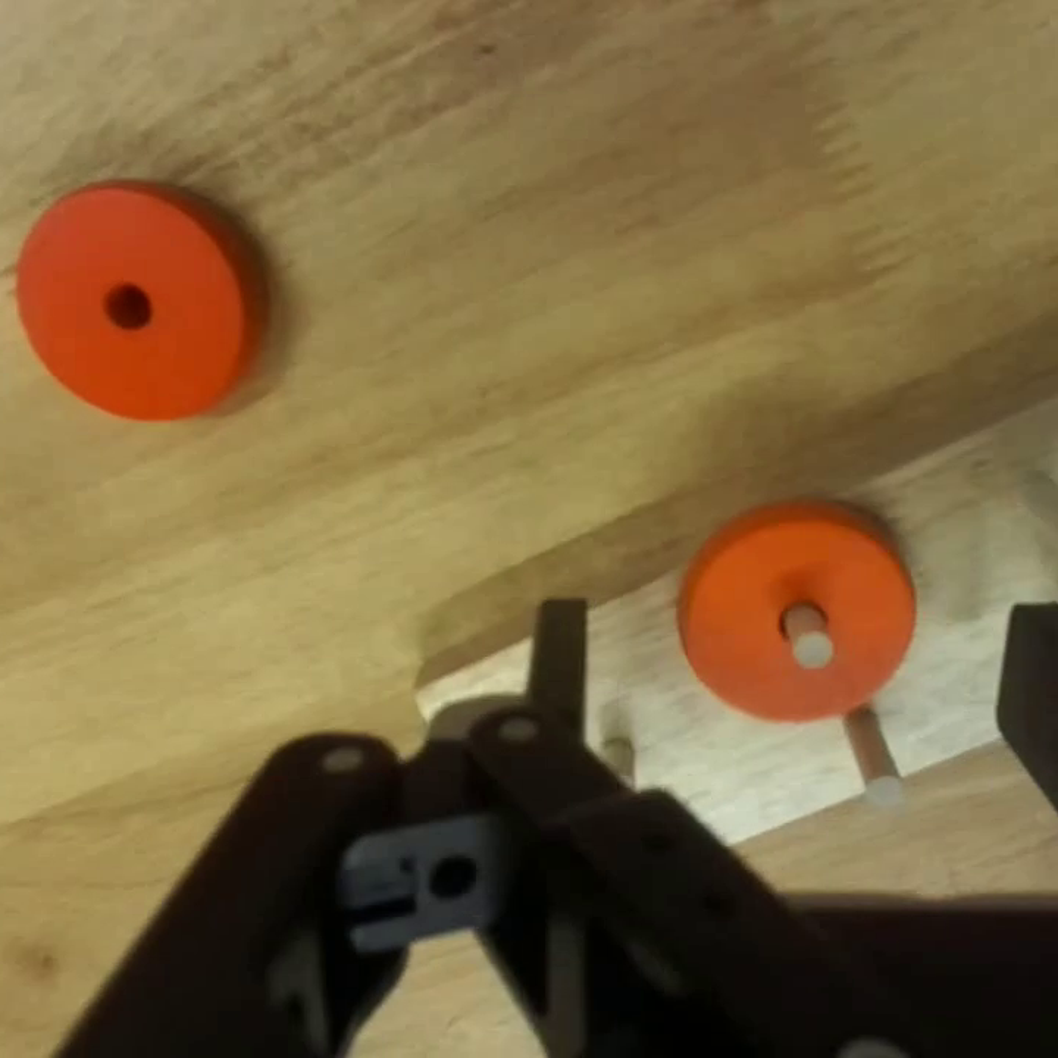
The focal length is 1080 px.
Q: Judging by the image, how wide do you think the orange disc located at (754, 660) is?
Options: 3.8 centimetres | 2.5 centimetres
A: 3.8 centimetres
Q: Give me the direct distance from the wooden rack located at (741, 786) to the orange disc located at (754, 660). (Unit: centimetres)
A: 3.1 centimetres
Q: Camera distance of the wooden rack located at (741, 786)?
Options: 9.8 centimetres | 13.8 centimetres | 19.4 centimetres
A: 19.4 centimetres
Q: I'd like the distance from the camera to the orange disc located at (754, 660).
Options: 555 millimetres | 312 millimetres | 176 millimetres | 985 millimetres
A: 176 millimetres
